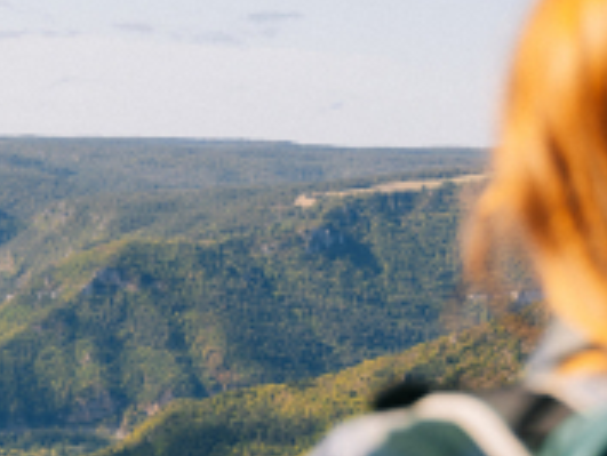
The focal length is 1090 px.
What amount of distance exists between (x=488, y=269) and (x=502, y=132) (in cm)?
61

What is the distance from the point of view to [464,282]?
3.07m

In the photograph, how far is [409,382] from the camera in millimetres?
2227

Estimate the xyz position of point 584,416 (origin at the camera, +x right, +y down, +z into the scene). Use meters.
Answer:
(0.47, 0.32, 1.91)

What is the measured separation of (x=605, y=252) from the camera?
7.26 feet

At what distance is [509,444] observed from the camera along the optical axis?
1.93m

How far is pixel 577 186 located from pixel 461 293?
1149 mm

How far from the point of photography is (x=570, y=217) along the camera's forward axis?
2270 mm

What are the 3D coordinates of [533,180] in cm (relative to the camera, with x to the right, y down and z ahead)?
(46, -9, 231)

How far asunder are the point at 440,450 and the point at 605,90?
0.74 meters

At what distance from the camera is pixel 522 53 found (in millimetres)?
2341

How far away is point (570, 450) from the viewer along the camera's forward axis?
179cm

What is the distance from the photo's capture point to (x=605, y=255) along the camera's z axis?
2.22 m

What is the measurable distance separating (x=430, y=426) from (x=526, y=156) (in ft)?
2.03

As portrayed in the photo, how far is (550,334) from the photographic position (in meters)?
2.64

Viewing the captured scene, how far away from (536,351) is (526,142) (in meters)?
0.59

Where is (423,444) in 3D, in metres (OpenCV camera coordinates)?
(0.21, 0.39, 2.00)

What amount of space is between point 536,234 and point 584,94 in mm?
369
